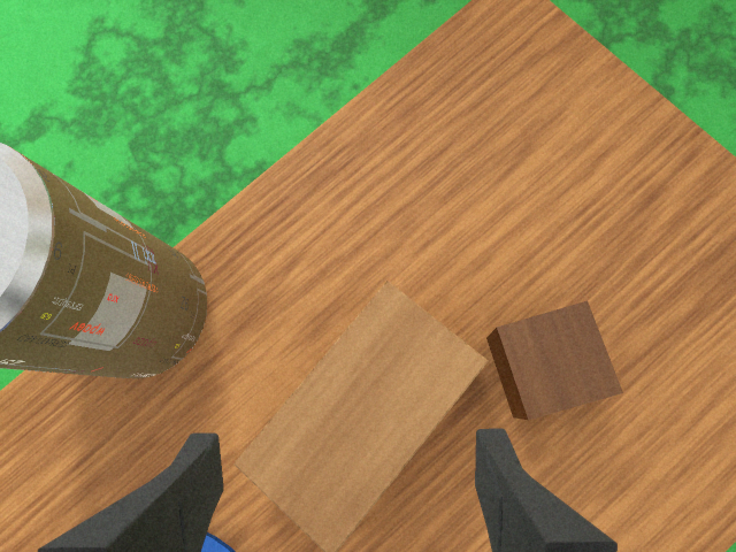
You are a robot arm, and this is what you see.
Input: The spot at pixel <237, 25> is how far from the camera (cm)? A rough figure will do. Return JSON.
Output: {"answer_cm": 30}
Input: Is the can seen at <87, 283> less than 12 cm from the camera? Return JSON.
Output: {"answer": false}
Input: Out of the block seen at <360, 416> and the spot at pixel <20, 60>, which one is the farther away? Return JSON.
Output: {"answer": "spot at pixel <20, 60>"}
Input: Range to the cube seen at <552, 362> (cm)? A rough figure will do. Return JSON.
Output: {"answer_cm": 21}
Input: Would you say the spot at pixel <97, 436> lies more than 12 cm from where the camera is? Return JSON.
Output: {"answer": true}
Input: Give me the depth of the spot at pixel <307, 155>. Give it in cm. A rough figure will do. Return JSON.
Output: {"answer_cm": 28}
